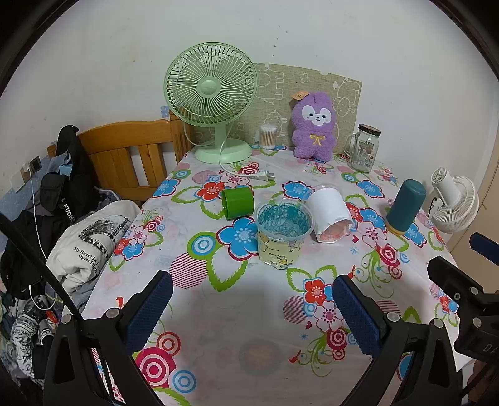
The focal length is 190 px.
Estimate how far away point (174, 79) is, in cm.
32.1
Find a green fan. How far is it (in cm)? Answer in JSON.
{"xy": [210, 82], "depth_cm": 32.5}
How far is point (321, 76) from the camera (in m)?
0.454
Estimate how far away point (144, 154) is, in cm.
63.4
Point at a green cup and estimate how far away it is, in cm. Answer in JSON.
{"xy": [238, 203], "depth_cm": 31.0}
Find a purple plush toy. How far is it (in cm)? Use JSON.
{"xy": [312, 116], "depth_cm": 48.0}
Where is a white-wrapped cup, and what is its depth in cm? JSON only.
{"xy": [331, 215], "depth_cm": 26.4}
